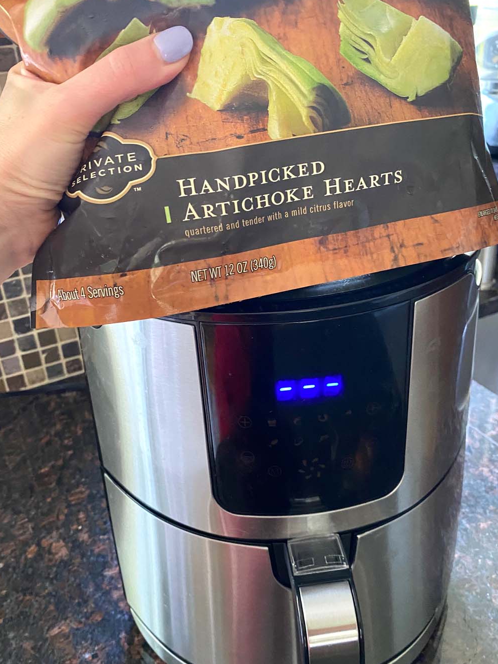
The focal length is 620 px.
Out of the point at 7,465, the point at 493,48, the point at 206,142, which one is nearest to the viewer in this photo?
the point at 206,142

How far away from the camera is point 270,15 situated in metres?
0.34

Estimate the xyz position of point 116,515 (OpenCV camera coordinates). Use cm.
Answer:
(-11, 15, 52)

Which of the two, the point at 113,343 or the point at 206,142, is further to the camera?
the point at 113,343

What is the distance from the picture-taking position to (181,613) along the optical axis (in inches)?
19.3

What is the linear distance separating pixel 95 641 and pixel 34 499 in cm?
22

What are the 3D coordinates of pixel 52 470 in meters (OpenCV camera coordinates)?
(-0.25, 0.18, 0.79)

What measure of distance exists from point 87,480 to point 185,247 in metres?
0.51

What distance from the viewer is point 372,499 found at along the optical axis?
441 mm

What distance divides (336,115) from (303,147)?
0.03m

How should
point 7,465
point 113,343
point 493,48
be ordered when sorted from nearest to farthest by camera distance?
1. point 113,343
2. point 7,465
3. point 493,48

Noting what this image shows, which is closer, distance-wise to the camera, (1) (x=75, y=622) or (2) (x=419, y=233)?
(2) (x=419, y=233)

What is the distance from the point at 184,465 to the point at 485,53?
4.12 feet

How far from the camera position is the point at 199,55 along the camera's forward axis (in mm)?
342

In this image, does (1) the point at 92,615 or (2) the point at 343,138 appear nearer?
(2) the point at 343,138

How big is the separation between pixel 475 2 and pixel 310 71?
130 cm

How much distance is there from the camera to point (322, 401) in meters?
0.40

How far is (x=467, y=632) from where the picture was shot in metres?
0.57

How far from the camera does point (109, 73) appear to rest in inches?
13.0

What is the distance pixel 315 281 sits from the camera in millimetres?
357

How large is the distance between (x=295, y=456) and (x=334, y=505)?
0.05 meters

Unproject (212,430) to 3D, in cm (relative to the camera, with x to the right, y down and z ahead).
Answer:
(-2, 6, 41)

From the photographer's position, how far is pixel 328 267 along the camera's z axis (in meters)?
0.35
